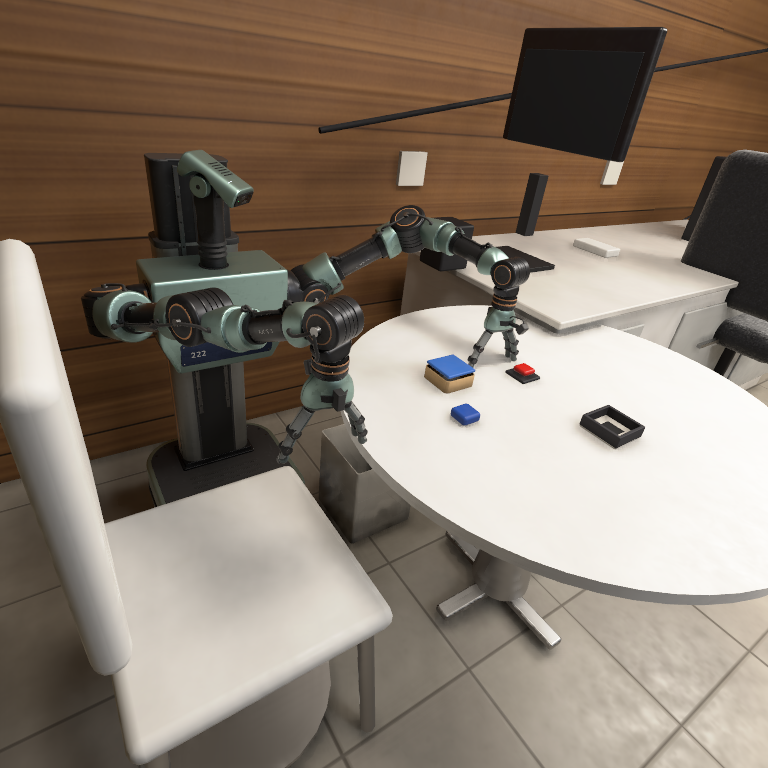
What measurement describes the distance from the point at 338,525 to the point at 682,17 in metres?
2.972

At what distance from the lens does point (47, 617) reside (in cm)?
136.4

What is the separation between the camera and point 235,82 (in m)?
1.544

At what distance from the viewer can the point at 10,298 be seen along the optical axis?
54.7 centimetres

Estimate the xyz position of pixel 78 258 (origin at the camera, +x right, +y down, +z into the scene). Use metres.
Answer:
(-0.959, -0.394, 1.544)

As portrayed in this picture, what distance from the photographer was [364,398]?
109.7cm

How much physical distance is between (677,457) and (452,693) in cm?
84.2

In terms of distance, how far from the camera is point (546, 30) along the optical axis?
1.650 meters

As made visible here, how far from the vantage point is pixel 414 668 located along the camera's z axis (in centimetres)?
135.2

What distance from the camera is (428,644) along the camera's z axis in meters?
1.414

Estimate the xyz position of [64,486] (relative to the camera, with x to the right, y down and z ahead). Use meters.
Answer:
(-0.305, 0.098, 0.470)

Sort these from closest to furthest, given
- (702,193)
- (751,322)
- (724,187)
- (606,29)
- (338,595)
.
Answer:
(338,595)
(606,29)
(724,187)
(751,322)
(702,193)

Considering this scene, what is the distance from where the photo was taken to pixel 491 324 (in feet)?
3.974

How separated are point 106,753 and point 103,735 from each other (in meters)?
0.042

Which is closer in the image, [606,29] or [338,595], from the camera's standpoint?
[338,595]

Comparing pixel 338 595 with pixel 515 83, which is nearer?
pixel 338 595

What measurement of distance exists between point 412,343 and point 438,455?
47.5cm

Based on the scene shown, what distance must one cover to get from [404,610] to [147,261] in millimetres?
1206

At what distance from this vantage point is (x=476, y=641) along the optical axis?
1.438 m

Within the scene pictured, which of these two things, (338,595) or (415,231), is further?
(415,231)

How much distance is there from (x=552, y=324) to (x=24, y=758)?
1.702 meters

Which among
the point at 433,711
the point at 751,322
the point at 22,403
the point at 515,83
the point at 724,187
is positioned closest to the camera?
the point at 22,403

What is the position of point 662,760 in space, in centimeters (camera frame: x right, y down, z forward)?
(69.3, 93.6, 122.4)
